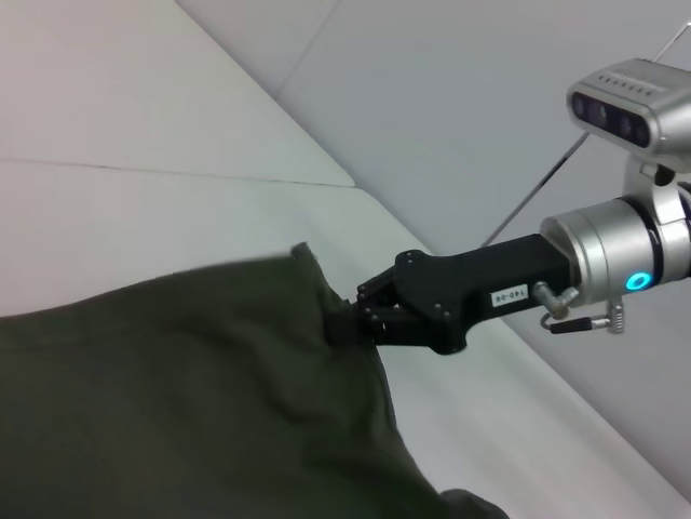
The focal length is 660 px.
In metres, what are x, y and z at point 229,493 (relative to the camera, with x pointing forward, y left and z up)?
(0.324, 0.053, -0.112)

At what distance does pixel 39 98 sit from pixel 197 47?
1.424 ft

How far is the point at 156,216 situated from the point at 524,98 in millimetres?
503

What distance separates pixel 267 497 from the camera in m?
0.34

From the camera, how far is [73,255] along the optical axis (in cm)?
40.2

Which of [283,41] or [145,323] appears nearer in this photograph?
[145,323]

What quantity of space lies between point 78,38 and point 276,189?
9.91 inches

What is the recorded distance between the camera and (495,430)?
22.75 inches

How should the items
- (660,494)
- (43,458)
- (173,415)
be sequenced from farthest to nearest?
(660,494) > (173,415) > (43,458)

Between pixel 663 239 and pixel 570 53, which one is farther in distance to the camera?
pixel 570 53

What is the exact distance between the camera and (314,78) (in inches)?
36.91

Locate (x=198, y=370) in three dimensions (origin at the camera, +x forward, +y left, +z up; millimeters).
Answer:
(376, 80, -61)

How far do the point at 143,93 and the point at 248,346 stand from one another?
0.38 m

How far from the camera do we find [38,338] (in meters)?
0.33

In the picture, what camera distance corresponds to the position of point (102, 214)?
456 millimetres

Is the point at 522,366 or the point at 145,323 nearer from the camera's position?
the point at 145,323

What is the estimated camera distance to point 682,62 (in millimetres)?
724

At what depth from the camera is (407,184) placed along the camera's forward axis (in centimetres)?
88.6

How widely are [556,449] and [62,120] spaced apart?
1.719ft

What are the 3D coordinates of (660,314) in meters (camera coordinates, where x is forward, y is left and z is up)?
(0.756, -0.366, -0.057)

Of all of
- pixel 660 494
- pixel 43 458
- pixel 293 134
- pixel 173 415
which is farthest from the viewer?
pixel 293 134

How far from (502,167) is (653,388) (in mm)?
314

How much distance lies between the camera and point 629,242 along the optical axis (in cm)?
41.0
